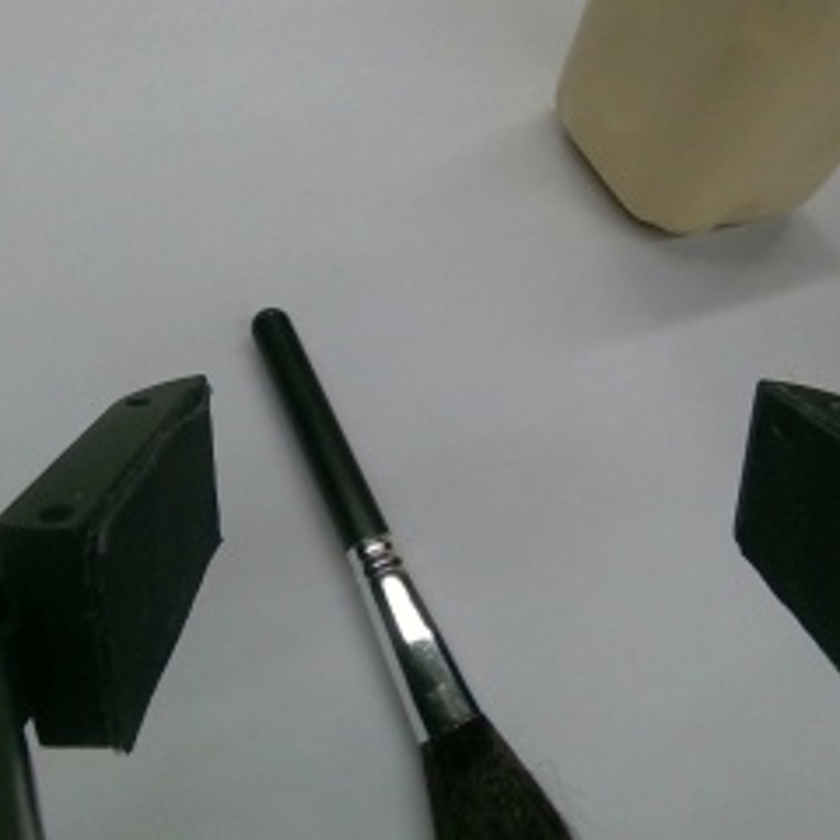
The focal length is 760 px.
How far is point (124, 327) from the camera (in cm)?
21.3
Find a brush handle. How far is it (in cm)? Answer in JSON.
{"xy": [355, 509], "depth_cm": 18.4}
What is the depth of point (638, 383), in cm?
23.3
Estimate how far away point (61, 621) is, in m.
0.070
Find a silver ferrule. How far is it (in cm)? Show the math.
Position in the image: (421, 663)
Opposite edges: (357, 543), (451, 731)
Size in the image = √((451 − 357)² + (731 − 543)²) = 210 px
Actual size ≈ 4.6 cm
Distance = focal length × actual size / size in the image = 760 × 4.6 / 210 = 16.6 cm
